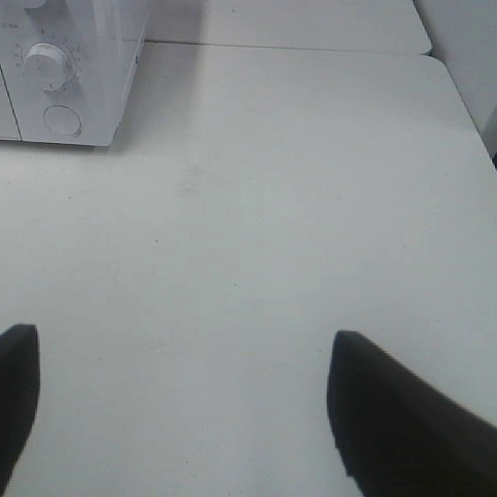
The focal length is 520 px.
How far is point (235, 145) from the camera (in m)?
0.548
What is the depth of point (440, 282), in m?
0.430
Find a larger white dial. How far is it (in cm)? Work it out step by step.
Location: (48, 66)
Opposite edges: (33, 82), (64, 51)
Size in the image = √((64 − 33)² + (82 − 51)²) = 44 px
Physical size ≈ 3.8 cm
Distance = focal length × physical size / size in the image = 520 × 3.8 / 44 = 44.9 cm
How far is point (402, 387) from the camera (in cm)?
9.4
